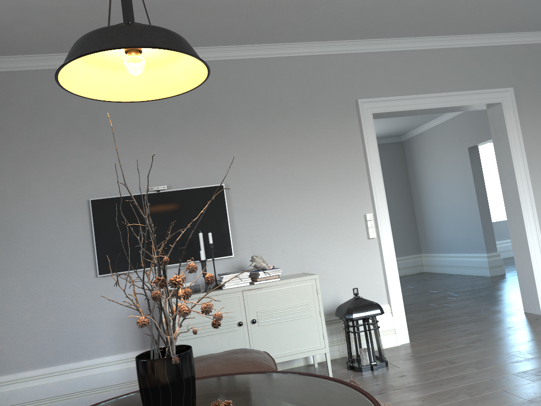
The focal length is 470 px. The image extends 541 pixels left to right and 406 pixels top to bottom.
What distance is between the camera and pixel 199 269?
12.5ft

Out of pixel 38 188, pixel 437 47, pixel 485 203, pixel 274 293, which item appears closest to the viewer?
pixel 274 293

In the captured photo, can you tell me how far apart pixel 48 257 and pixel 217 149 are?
1.56 meters

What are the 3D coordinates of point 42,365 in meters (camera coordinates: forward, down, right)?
(3.49, 1.23, -1.70)

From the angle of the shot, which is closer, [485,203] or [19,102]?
[19,102]

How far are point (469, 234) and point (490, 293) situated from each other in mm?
2037

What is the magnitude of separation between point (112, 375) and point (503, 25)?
4586 mm

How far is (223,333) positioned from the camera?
3285 mm

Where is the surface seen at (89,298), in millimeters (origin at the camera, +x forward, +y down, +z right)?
(3608, 762, -1397)

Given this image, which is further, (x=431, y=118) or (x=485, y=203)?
(x=431, y=118)

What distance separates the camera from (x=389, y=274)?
411 centimetres

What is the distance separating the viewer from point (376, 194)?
4186 mm

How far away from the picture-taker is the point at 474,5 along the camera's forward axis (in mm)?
3876

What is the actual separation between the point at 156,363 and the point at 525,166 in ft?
14.0

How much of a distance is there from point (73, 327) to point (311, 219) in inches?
82.0

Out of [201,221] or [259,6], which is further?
[201,221]

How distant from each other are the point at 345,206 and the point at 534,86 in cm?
240

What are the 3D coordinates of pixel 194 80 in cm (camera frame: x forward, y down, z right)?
(174, -44, -28)

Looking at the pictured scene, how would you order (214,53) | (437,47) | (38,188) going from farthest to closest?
(437,47), (214,53), (38,188)

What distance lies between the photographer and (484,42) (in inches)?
181

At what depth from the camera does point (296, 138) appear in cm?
411

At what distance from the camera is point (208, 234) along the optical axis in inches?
139

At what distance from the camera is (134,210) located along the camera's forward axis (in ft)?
12.2
